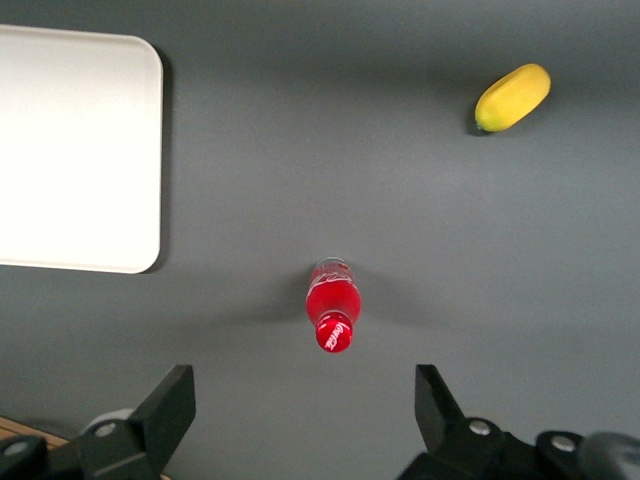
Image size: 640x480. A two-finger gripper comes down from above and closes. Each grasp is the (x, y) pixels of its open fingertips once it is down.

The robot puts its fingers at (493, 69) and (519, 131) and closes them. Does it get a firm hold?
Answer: Yes

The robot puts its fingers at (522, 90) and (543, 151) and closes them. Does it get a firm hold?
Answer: No

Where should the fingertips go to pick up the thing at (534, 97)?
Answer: [[488, 76], [523, 123]]

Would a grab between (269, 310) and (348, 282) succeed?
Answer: No

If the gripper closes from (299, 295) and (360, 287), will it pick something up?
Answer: No

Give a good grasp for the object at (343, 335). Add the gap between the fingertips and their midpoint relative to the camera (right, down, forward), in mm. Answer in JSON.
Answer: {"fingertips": [[302, 317], [363, 310]], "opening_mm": 50, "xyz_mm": [6, 60, 315]}

